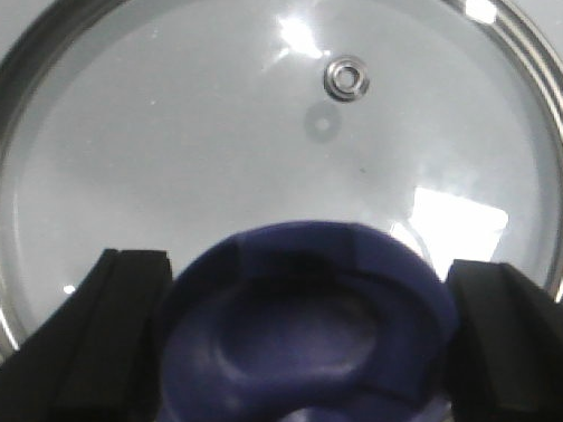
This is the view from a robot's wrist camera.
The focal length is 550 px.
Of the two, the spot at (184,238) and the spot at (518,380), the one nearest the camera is the spot at (518,380).
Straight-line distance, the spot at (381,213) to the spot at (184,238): 6 centimeters.
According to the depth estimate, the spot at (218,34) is 15 centimeters from the camera.
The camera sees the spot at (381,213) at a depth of 17 centimeters.
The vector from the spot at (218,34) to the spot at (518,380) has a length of 11 centimeters.
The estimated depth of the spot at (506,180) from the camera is 16 centimeters.
